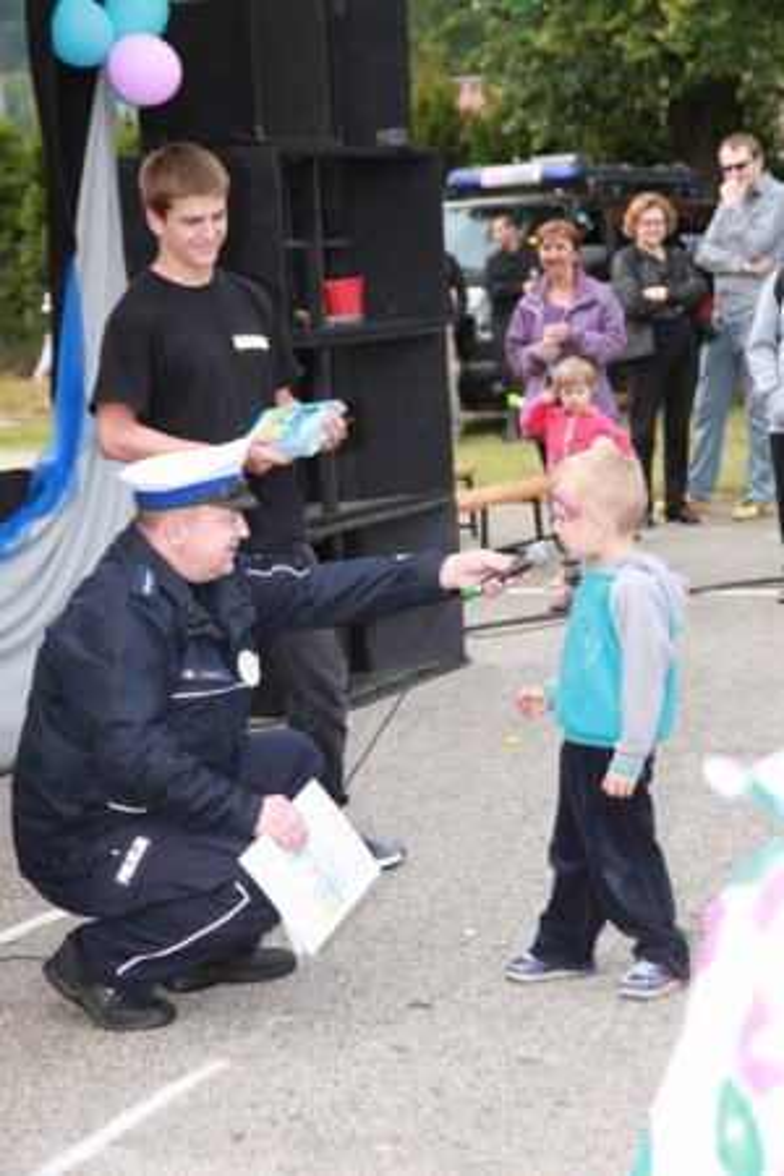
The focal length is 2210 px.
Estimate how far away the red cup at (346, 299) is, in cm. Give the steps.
Opposite edges: (344, 277), (344, 323)
True size ≈ 17.3 cm
Apparent size = 323 - 277 = 46 px
Depth = focal length × true size / apparent size = 2210 × 17.3 / 46 = 831.2 cm
